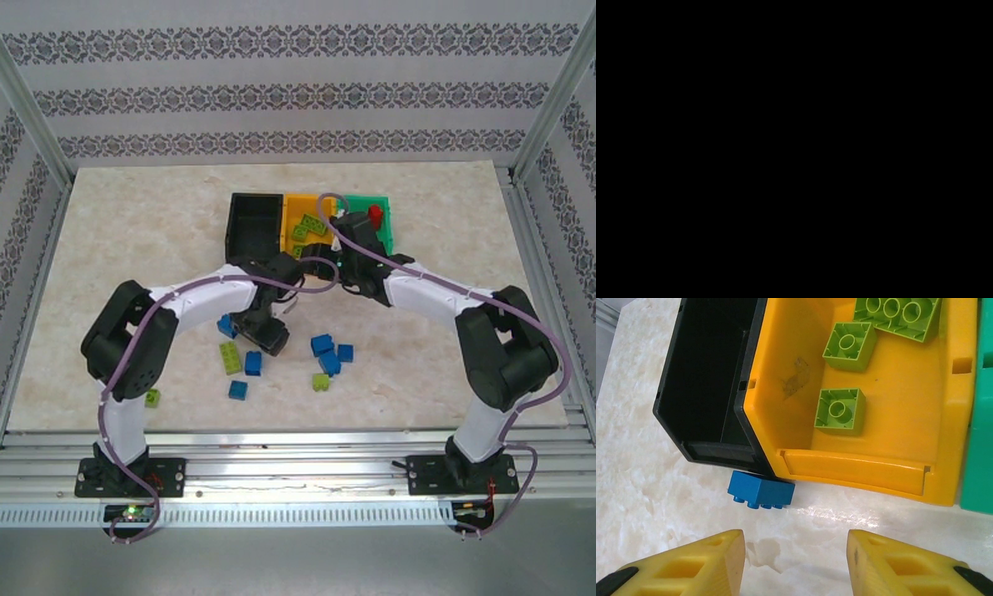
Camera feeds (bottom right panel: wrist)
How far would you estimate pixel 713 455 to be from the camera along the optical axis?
232 millimetres

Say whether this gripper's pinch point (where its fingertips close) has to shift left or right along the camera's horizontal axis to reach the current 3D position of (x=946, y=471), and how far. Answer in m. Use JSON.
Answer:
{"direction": "right", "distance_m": 0.072}

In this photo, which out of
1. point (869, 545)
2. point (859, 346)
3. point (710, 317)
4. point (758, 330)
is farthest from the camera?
point (710, 317)

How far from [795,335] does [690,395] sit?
0.13 metres

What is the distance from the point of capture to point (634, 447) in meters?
0.40

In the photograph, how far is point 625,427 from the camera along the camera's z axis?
431 millimetres

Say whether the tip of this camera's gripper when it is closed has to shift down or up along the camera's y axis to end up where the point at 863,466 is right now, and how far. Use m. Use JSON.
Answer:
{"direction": "up", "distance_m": 0.025}

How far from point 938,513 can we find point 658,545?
32.1 cm

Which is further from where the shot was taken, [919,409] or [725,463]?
[725,463]

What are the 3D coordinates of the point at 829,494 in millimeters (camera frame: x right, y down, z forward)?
(29, 37, 201)

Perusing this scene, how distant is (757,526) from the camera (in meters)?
0.23

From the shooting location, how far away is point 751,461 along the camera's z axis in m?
0.20

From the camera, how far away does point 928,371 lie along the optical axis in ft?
0.57

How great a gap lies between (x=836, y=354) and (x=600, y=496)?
1.538 ft

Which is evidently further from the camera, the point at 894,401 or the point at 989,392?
the point at 894,401

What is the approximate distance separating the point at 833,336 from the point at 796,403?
6.3 cm

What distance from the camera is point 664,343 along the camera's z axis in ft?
1.36

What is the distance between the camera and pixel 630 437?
1.352 feet

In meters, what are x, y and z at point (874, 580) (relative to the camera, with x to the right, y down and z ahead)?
(0.021, 0.035, 0.064)

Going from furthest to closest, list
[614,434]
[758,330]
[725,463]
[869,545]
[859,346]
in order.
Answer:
[614,434]
[725,463]
[859,346]
[758,330]
[869,545]

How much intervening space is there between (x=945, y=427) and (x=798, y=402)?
0.11m

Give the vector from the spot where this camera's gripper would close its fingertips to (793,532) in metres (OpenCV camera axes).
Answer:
(-0.001, 0.036, 0.118)

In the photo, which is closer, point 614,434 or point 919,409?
point 919,409

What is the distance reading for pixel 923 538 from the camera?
160 millimetres

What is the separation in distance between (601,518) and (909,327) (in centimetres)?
51.5

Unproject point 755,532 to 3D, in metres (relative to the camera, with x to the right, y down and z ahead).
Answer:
(-0.038, 0.079, 0.234)

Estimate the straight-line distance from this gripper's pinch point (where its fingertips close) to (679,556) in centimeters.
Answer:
4.1
